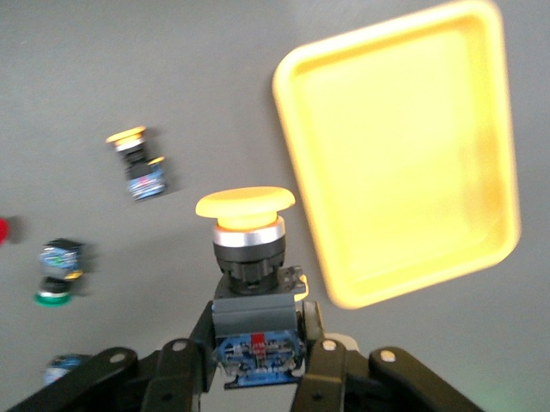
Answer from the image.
- Which is the more faraway one, the tray at column 481, row 129 or the spot at pixel column 155, row 363?
- the tray at column 481, row 129
- I'd like the distance from the camera to the spot at pixel column 216, row 240.
- 13.1 cm
- What's the depth to the spot at pixel column 137, row 164?
- 38.3 cm
- Measure the straight-line distance from the tray at column 481, row 129 to the spot at pixel column 359, row 127.
- 16.1 cm
- Estimate depth: the spot at pixel column 359, row 127.
- 41.4 cm
- depth of the spot at pixel column 229, row 128
- 40.2 cm
- Find the distance between the spot at pixel column 216, row 240 and the spot at pixel column 229, row 128.
- 29.5 cm
- How far apart, point to point, are the spot at pixel column 14, row 201 and the spot at pixel column 155, row 363?
- 40.6 cm
